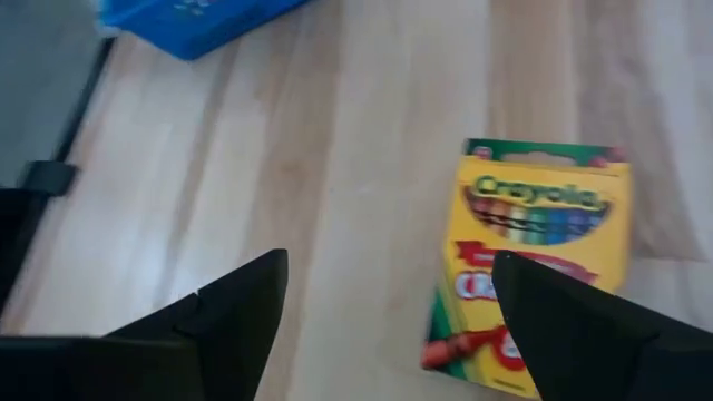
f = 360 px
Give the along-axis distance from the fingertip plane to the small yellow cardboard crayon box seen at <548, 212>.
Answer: about 48 mm
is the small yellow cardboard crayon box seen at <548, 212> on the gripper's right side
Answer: yes
